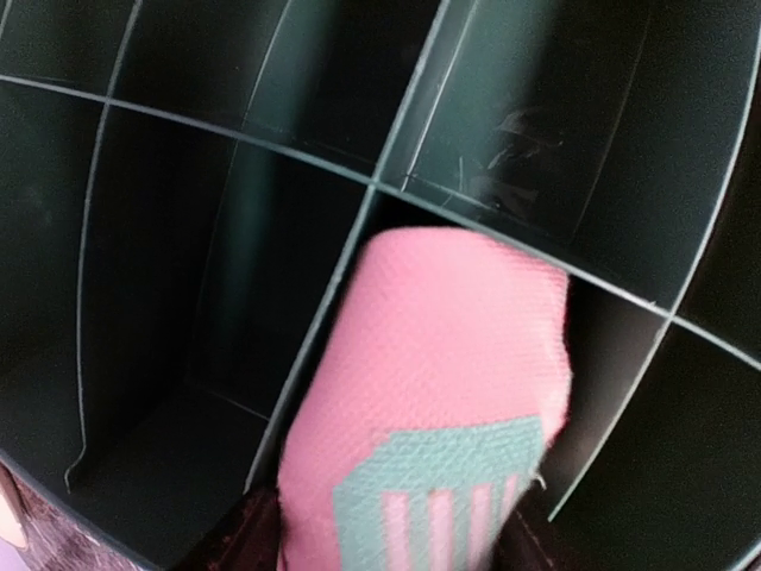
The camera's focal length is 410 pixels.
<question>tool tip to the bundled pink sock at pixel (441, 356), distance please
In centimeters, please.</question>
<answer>Estimated at 5.0 centimeters.</answer>
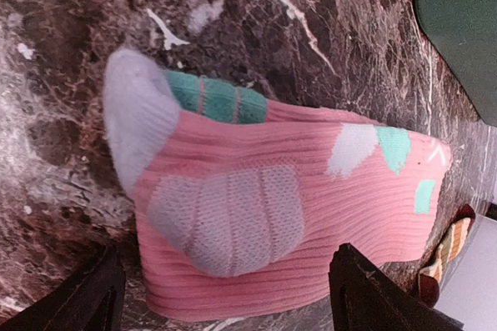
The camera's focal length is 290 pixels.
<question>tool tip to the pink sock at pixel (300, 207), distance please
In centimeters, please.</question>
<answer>Estimated at 3.7 centimeters.</answer>
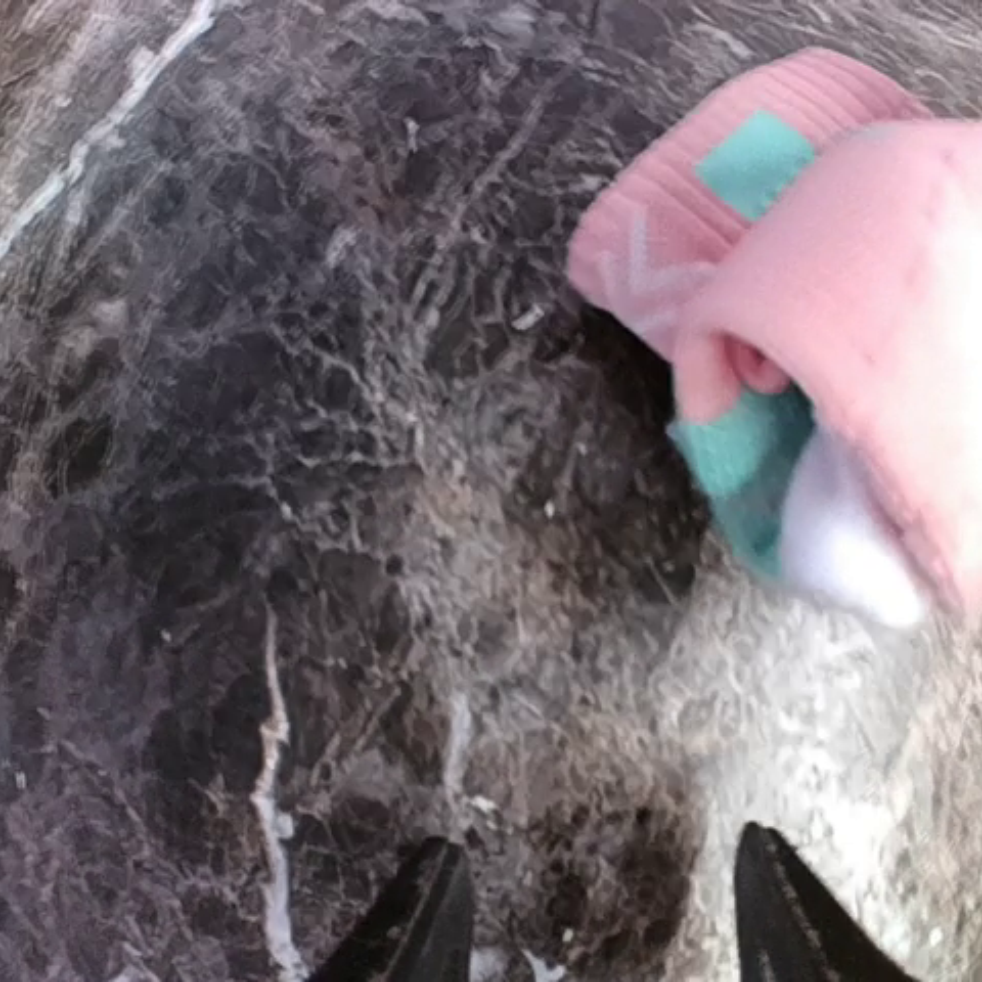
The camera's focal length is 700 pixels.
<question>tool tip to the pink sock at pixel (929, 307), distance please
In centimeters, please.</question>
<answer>Estimated at 8.5 centimeters.</answer>
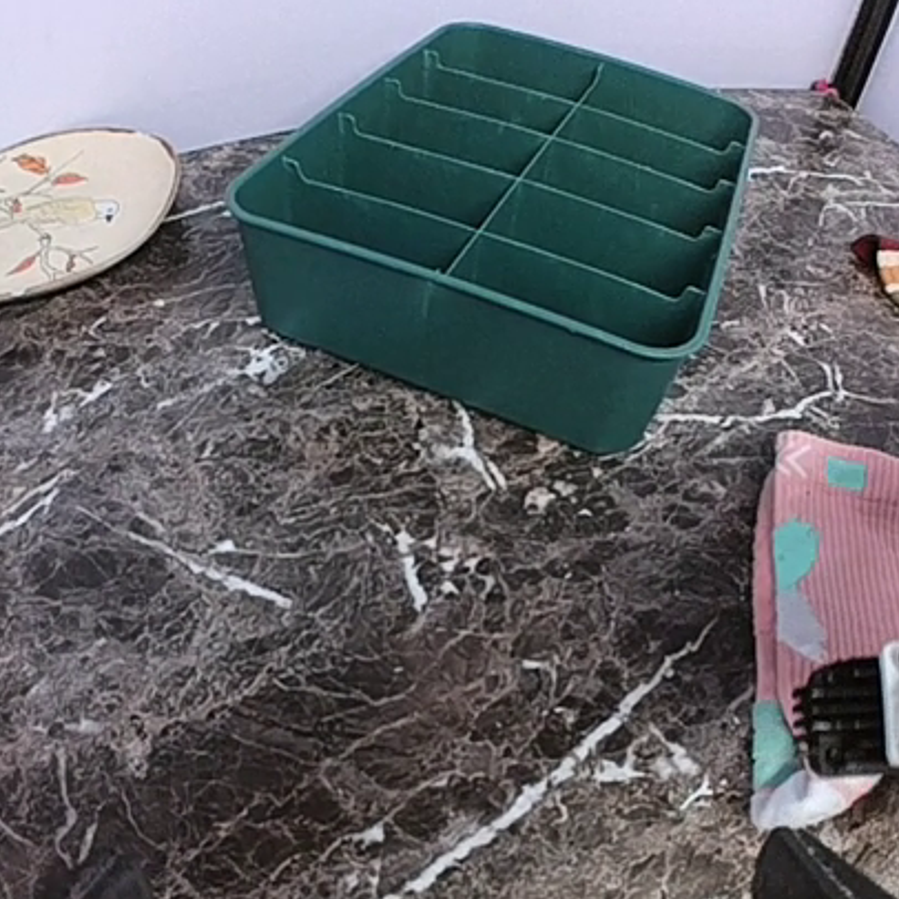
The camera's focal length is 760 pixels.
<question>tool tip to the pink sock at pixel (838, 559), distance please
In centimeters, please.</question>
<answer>Estimated at 29.1 centimeters.</answer>
